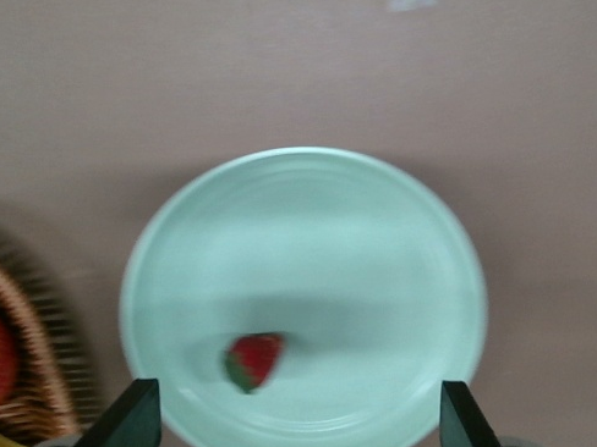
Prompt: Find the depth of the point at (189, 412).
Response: About 28.3 cm.

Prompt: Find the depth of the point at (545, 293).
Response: About 27.8 cm.

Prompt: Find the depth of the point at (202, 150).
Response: About 26.5 cm.

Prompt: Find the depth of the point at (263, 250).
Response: About 27.2 cm.

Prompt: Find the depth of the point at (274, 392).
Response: About 29.1 cm.

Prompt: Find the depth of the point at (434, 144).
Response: About 25.9 cm.

